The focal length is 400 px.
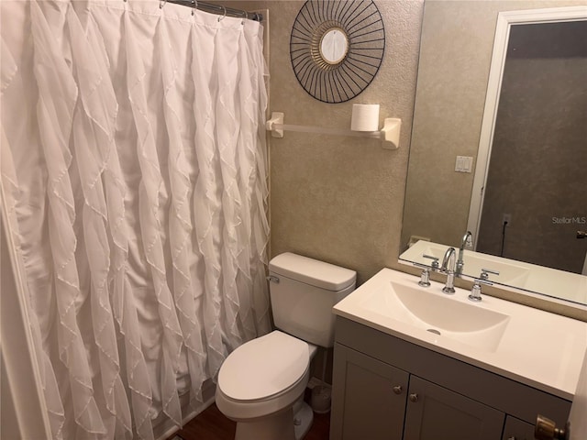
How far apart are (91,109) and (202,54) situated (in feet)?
1.78

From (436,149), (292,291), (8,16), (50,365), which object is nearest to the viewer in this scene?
(8,16)

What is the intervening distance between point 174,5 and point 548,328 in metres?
1.82

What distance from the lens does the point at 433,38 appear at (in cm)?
158

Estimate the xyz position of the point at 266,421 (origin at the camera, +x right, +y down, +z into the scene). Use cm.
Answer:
(-12, 87, 174)

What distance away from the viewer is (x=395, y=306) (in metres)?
1.72

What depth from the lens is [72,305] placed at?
55.3 inches

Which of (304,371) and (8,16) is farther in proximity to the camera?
(304,371)

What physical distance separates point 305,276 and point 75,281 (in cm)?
97

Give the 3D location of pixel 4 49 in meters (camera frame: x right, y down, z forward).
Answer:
(-0.82, -0.48, 1.14)

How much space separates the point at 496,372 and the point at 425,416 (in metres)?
0.35

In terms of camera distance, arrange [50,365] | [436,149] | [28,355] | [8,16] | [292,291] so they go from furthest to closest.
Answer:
1. [292,291]
2. [436,149]
3. [50,365]
4. [8,16]
5. [28,355]

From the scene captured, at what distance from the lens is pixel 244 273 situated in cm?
214

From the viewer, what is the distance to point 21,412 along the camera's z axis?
0.64 metres

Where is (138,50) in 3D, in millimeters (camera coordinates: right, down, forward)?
(-556, -609, 1452)

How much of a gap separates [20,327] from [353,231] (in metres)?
1.52

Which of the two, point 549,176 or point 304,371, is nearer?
point 549,176

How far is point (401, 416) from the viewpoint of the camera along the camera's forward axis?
4.92 feet

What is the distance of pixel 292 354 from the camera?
1.87m

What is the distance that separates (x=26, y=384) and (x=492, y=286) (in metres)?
1.59

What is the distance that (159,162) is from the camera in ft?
5.34

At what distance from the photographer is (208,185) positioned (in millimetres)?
1812
